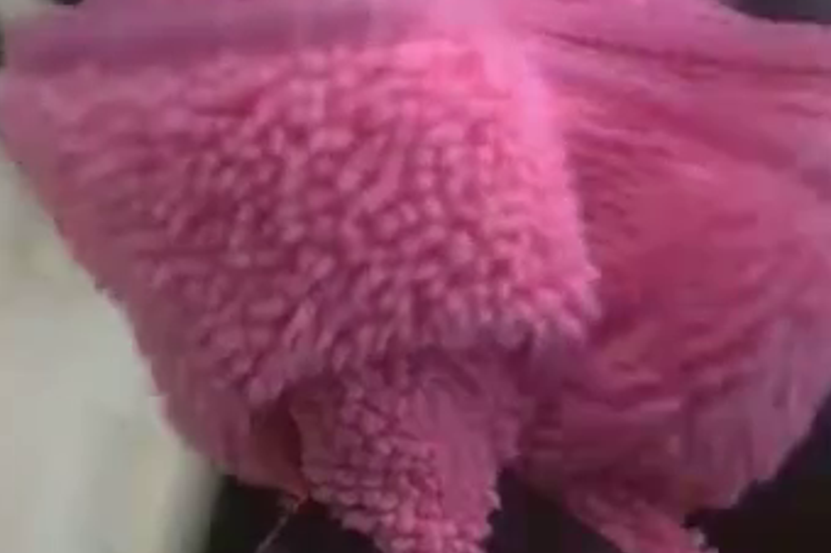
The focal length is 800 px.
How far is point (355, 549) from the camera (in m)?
0.072
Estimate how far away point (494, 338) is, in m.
0.079
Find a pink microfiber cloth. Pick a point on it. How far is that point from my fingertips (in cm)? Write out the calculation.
Where the fingertips would meet: pixel (408, 466), depth ≈ 10.9 cm
Pink microfiber cloth: pixel (499, 209), depth ≈ 7.9 cm
Ahead = object depth − fingertip depth = 7.9 − 10.9 = -3.0 cm
Right of the fingertips ≈ 0.6 cm
Down from the fingertips ≈ -3.1 cm
Distance = √(ahead² + right² + down²) = √((-3.0)² + 0.6² + (-3.1)²) = 4.4 cm
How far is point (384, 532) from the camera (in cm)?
7.6
